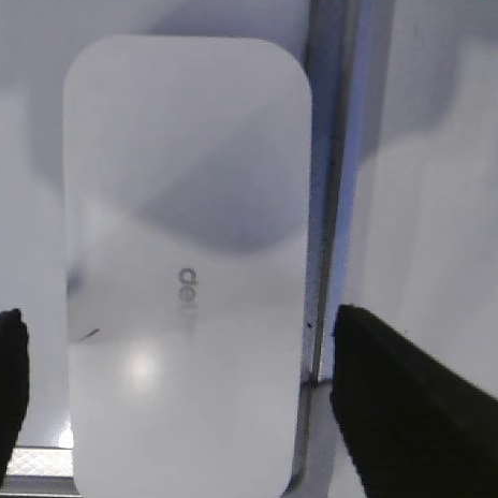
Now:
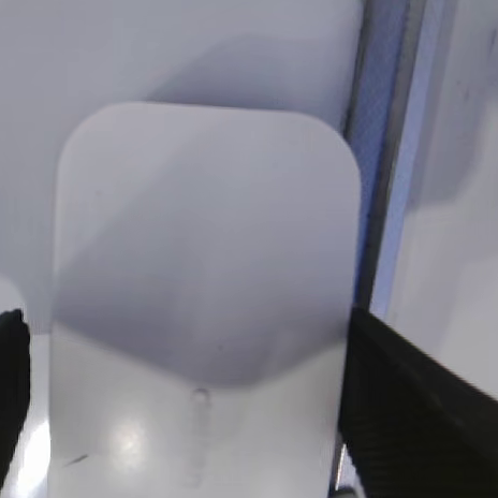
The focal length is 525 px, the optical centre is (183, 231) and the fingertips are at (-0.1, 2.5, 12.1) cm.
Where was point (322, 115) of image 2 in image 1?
[280, 42]
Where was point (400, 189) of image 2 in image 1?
[357, 115]
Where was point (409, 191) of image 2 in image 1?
[364, 120]
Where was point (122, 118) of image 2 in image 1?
[116, 47]
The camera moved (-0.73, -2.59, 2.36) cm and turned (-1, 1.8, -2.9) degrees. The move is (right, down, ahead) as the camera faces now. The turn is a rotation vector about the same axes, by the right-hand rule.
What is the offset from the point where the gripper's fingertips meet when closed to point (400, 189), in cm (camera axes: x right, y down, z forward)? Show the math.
Same point in image 1: (357, 115)
Lens distortion: small
With the camera's turn undone = (357, 115) rotated by (1, -1.8, 2.9) degrees = (345, 115)
Shift in y = 115 − 189 = -74 px
Pixels from centre = 115 − 231 = -116 px
Depth = (focal length × move down − pixels from centre × move ahead) / shift = (525 × (-2.59) − (-116) × 2.36) / (-74) = (-1359.75 − (-273.76)) / (-74) = -1085.99 / (-74) = 14.7 cm
Right of the camera = (x − centre x) × depth / focal length = (400 − 183) × 14.7 / 525 = 6.1 cm
Down from the camera = (y − centre y) × depth / focal length = (189 − 231) × 14.7 / 525 = -1.2 cm
From the fingertips = (right, down, depth) − fingertips = (6.1, -1.2, 14.7) − (-0.1, 2.5, 12.1) = (6.2, -3.7, 2.6) cm
Between the fingers? no
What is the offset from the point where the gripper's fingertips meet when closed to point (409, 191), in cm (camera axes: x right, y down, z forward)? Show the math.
Same point in image 1: (364, 120)
Lens distortion: small
With the camera's turn undone = (364, 120) rotated by (1, -1.8, 2.9) degrees = (352, 120)
Shift in y = 120 − 191 = -71 px
Pixels from centre = 120 − 231 = -111 px
Depth = (focal length × move down − pixels from centre × move ahead) / shift = (525 × (-2.59) − (-111) × 2.36) / (-71) = (-1359.75 − (-261.96)) / (-71) = -1097.79 / (-71) = 15.5 cm
Right of the camera = (x − centre x) × depth / focal length = (409 − 183) × 15.5 / 525 = 6.7 cm
Down from the camera = (y − centre y) × depth / focal length = (191 − 231) × 15.5 / 525 = -1.2 cm
From the fingertips = (right, down, depth) − fingertips = (6.7, -1.2, 15.5) − (-0.1, 2.5, 12.1) = (6.8, -3.7, 3.4) cm
Between the fingers? no
